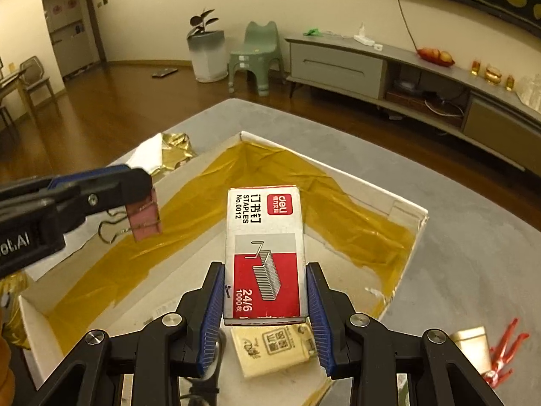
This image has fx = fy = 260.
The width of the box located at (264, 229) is 3.6 centimeters.
